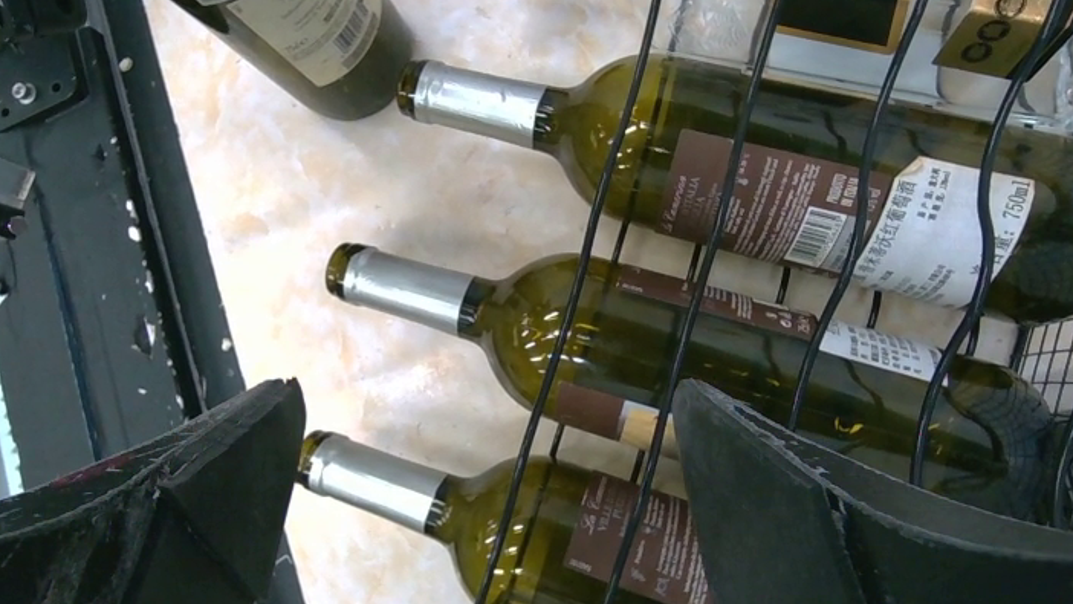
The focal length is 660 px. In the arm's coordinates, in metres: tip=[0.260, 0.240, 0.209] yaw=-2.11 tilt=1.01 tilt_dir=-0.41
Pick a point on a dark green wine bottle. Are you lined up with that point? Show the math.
Dark green wine bottle: pixel (992, 422)
Where the gripper would land if lowered straight down: (534, 394)
Offset right in the image ~ 0.164 m
Offset up in the image ~ -0.009 m
Image right, in the arm's axes = (cos(yaw), sin(yaw)) = (cos(-2.11), sin(-2.11)) = (-0.513, -0.858)
Image up, in the arm's axes = (-sin(yaw), cos(yaw)) = (0.858, -0.513)
Move = offset right * image right + offset up * image up = 0.164 * (-0.513, -0.858) + (-0.009) * (0.858, -0.513) = (-0.092, -0.136) m
Goal = tip + move = (0.260, 0.240) + (-0.092, -0.136) = (0.168, 0.104) m
Distance to move = sqrt((-0.092)**2 + (-0.136)**2) = 0.164 m
Lined up (within 0.02 m)? 0.164 >= 0.02, so no
